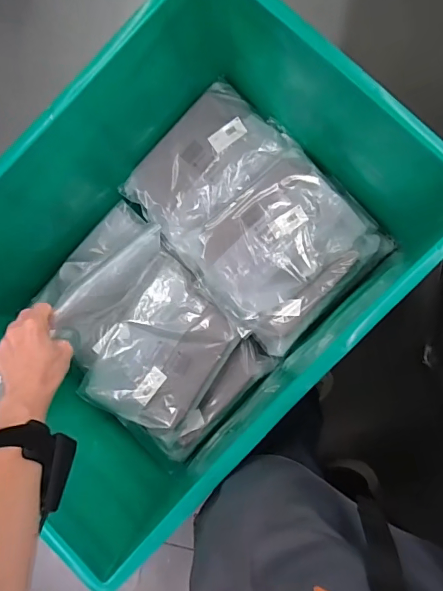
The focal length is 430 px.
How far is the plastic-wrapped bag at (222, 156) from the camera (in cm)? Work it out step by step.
Edge pixels: (252, 107), (149, 220)
Physical size ≈ 35.9 cm
Apparent size = sqrt((252 - 149)^2 + (220 - 107)^2) = 153 px
Depth = focal length * physical size / apparent size = 430 * 35.9 / 153 = 100.9 cm
